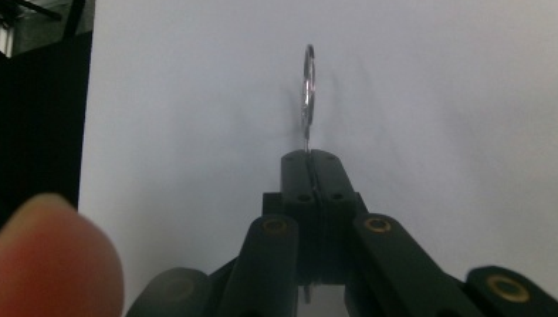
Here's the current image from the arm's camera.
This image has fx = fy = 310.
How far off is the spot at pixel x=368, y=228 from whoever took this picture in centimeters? 7.1
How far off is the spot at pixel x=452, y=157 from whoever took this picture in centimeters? 11.6
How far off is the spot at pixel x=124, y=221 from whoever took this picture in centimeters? 13.1
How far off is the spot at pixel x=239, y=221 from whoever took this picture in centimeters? 12.2
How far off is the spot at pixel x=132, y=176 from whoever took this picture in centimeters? 13.7
